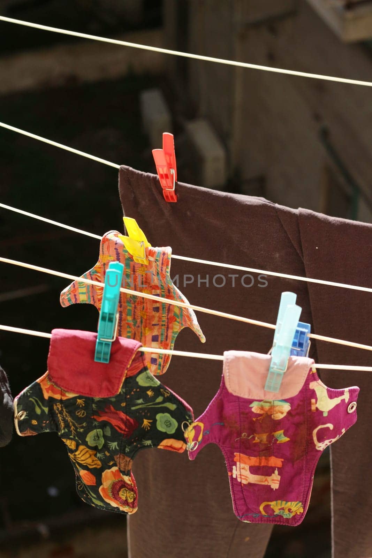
Measured end to end, the red clothespin near [167, 167] is approximately 6.4 cm.
The distance between the lens and the yellow clothespin near [135, 240] is 89.6 cm.
The width of the magenta cloth pad near [272, 433] is 12.2 cm.
